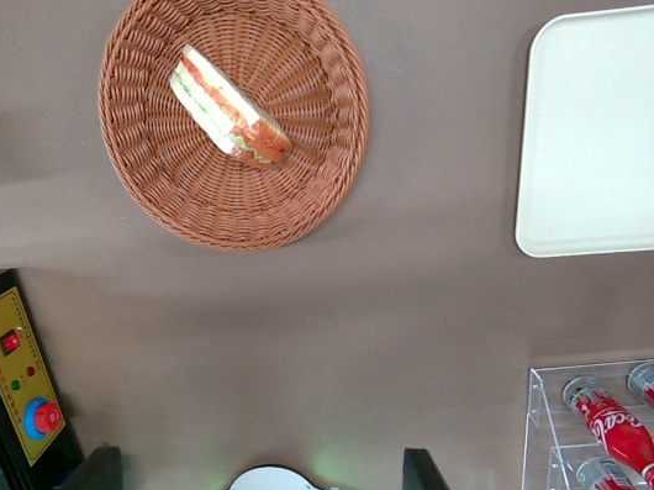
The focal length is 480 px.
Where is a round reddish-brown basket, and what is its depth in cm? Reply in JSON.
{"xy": [151, 173], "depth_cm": 57.1}
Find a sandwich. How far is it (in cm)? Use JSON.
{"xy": [228, 110], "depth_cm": 45.8}
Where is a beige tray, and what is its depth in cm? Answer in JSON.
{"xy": [612, 136], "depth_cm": 54.2}
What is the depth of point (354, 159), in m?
0.52
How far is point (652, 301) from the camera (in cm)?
62.0
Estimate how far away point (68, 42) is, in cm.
54.0
